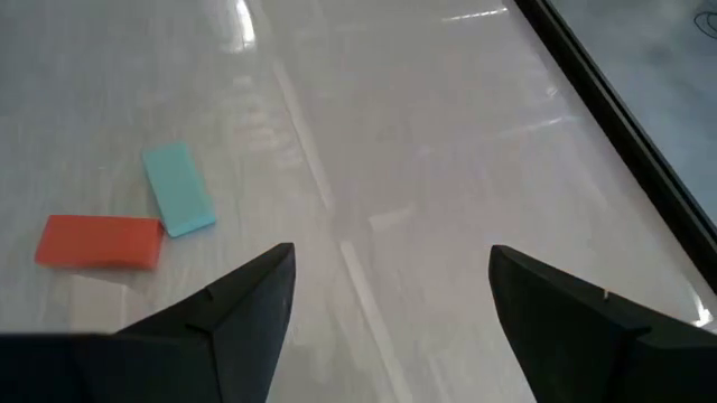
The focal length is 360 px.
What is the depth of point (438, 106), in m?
0.331
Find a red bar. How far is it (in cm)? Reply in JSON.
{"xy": [100, 242], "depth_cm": 21.7}
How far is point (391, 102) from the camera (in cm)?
32.2
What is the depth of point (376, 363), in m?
0.234
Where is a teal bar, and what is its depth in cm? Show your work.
Location: (179, 187)
Edge pixels: (155, 196), (204, 179)
Size in the image = √((204 - 155)² + (196 - 179)²) = 52 px
True size ≈ 3.2 cm
Distance from the camera = focal length · true size / size in the image = 360 · 3.2 / 52 = 22.2 cm
